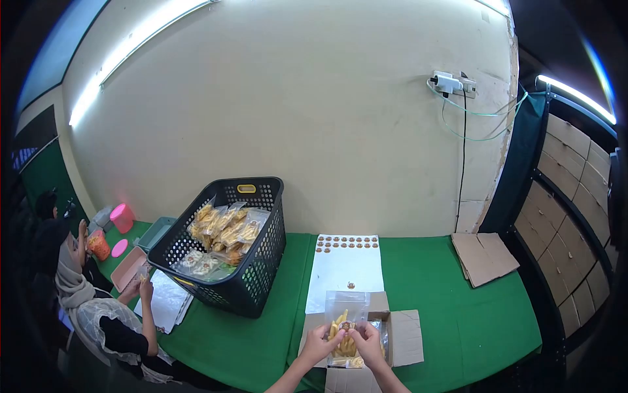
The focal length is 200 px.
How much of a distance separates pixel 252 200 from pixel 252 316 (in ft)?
1.759

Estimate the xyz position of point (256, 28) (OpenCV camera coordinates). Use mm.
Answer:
(-252, -709, 572)

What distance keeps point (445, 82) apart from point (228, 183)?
1038mm

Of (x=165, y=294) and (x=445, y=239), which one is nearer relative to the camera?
(x=165, y=294)

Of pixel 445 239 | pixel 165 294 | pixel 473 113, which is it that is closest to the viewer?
pixel 473 113

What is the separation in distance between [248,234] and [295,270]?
0.282 metres

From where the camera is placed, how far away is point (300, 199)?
95.4 cm

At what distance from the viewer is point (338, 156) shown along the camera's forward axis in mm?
812

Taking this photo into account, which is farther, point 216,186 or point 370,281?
point 216,186

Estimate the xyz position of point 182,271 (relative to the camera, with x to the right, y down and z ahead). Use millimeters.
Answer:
(-544, 290, 633)

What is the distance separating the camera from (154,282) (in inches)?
29.79

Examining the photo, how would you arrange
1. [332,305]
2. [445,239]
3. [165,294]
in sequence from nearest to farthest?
[332,305] → [165,294] → [445,239]

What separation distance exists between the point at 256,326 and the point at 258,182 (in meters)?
0.625

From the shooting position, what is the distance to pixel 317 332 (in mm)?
351

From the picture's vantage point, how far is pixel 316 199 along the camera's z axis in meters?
0.942

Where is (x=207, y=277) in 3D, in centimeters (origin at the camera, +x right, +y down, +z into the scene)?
(-40.3, 28.5, 61.6)

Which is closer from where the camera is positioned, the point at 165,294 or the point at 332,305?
the point at 332,305

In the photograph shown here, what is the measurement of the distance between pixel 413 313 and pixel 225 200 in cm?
98.7

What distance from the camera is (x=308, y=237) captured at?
103.8 centimetres

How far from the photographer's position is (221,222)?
0.781 m

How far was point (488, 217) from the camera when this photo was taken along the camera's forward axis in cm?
84.7

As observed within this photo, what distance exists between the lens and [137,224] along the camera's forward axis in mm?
1217

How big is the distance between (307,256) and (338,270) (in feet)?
0.549
